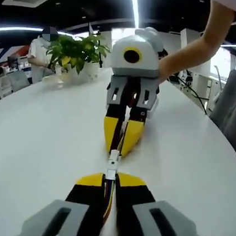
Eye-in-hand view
the potted plant @ <77, 50> minus the spot at pixel <42, 167> depth (inches):
15
range delta the spot at pixel <103, 101> minus the round white table @ <18, 147> (inches):
8
the white JST connector @ <111, 173> z distance from camera (inches):
4
camera-to-spot at pixel <24, 103> distance (inches):
16
shallower of the spot at pixel <31, 172> and the spot at pixel <88, 110>:
spot at pixel <31, 172>
depth at the spot at pixel <15, 145> (inches):
7
